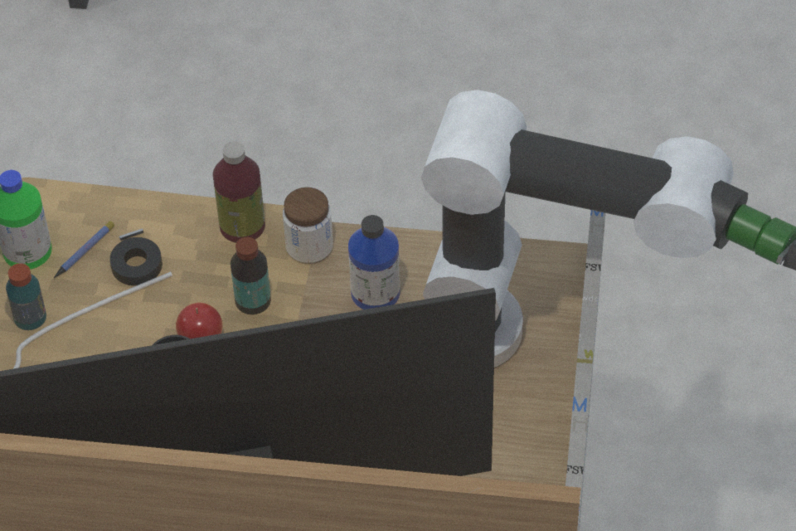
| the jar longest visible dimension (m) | 0.11 |
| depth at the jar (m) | 3.15 |
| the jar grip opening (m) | 0.07 |
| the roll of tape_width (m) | 0.07 |
